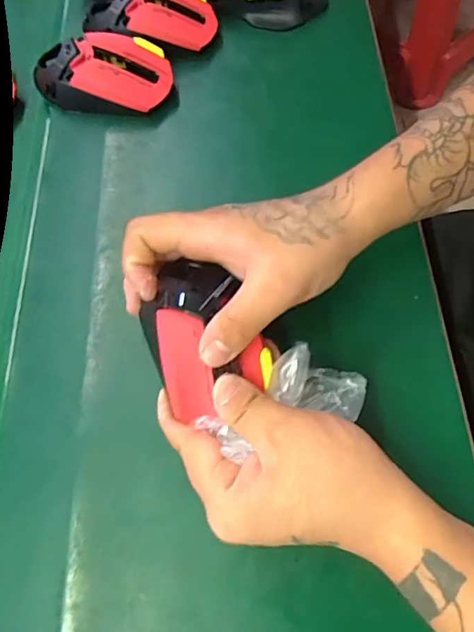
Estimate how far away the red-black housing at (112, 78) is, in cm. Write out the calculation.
Edges: (33, 72), (173, 72)
Physical size ≈ 11.9 cm
Apparent size = 173 − 33 = 140 px
Focal length ≈ 500 px
Depth = focal length × physical size / apparent size = 500 × 11.9 / 140 = 42.5 cm
